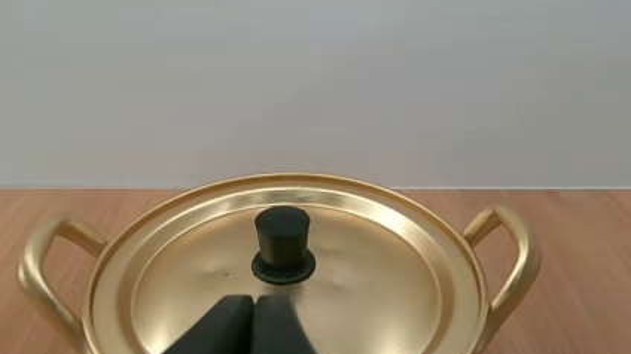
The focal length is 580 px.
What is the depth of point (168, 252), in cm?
27.5
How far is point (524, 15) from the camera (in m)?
0.39
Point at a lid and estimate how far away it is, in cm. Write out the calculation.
Location: (369, 286)
Edge pixels: (99, 260), (485, 315)
Size in pixels = sqrt((485 - 99)^2 + (315 - 260)^2) = 390 px
Real size: about 16.6 cm
Depth = focal length * real size / size in pixels = 580 * 16.6 / 390 = 24.7 cm
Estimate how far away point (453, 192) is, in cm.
44.7
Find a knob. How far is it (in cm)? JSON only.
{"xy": [282, 246], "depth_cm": 23.3}
